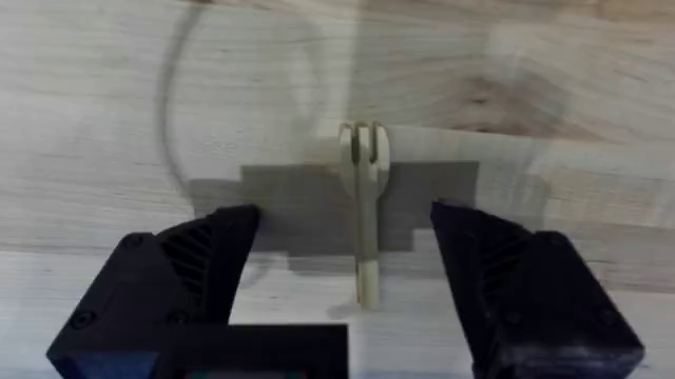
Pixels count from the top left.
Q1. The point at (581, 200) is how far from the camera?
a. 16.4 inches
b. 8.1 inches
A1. b

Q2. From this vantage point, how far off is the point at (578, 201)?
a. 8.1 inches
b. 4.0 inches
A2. a

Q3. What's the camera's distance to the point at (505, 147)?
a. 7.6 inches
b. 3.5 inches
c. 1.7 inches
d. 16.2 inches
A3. a

